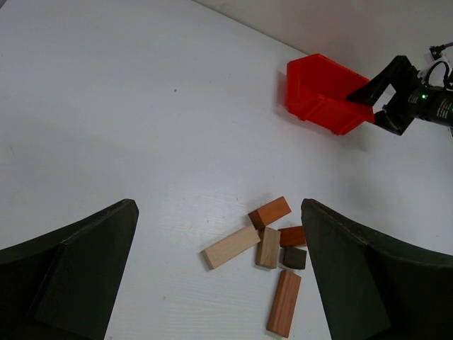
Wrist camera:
With y pointing up, when moving the mouse from the small dark brown block at (294, 258) to the orange-brown block at (279, 322), is the vertical offset positive or negative? Answer: negative
From the camera's perspective, if the gripper moves sideways to knock the small dark brown block at (294, 258) aside, is the gripper side closest to the small dark brown block at (294, 258) its right or left? Answer: right
If you crop this photo from the bottom edge upward, is the small dark brown block at (294, 258) the last of the two to be cut away, compared with the orange-brown block at (279, 322)? Answer: yes
